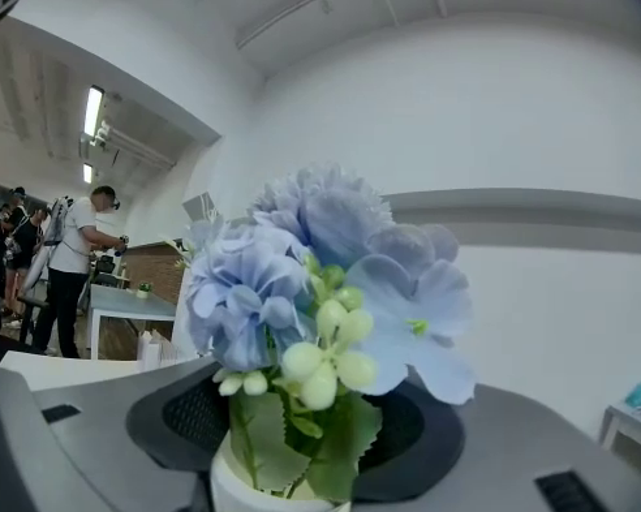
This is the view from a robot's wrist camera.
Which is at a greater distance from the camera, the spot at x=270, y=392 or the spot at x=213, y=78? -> Of the spot at x=270, y=392 and the spot at x=213, y=78, the one sitting further away is the spot at x=213, y=78.
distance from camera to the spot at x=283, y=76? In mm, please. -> The spot at x=283, y=76 is at a depth of 1430mm.
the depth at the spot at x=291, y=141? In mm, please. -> The estimated depth of the spot at x=291, y=141 from the camera is 1078mm.
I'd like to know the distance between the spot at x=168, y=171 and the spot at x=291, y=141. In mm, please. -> Measured in 3D, the distance from the spot at x=168, y=171 to the spot at x=291, y=141 is 2864mm.
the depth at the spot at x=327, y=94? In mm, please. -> The distance between the lens and the spot at x=327, y=94 is 1053mm.
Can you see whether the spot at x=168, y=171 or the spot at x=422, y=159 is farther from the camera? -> Between the spot at x=422, y=159 and the spot at x=168, y=171, the one that lies farther from the camera is the spot at x=168, y=171.
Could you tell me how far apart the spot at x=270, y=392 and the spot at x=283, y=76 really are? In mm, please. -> Straight-line distance, the spot at x=270, y=392 to the spot at x=283, y=76: 2214mm.
